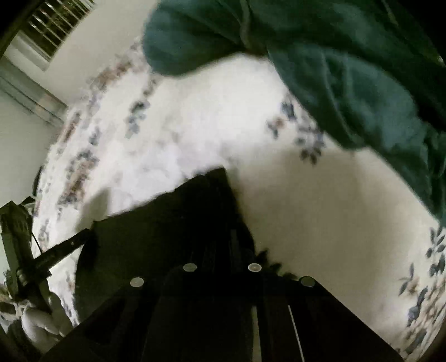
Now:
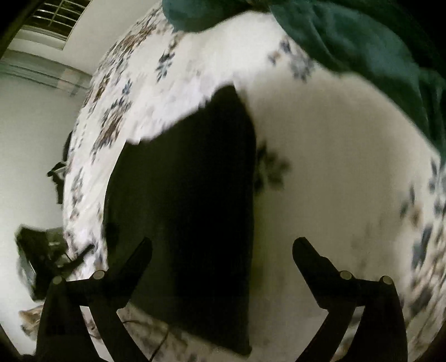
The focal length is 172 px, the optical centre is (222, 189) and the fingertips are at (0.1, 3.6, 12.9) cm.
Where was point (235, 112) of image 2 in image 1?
[223, 204]
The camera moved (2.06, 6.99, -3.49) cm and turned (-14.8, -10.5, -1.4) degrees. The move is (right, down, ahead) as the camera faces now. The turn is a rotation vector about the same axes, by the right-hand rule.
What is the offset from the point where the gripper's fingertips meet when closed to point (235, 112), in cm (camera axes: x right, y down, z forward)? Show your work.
Match in image 1: (223, 204)
Lens distortion: too large to triangulate
Estimated depth ~ 18.9 cm
Right of the camera ~ 1.6 cm
Down from the camera ~ -9.2 cm
Offset = (right, down, depth) - fingertips = (1.6, -9.2, 18.9) - (0.1, 3.6, 12.9) = (1.5, -12.8, 6.0) cm
Between the fingers? no
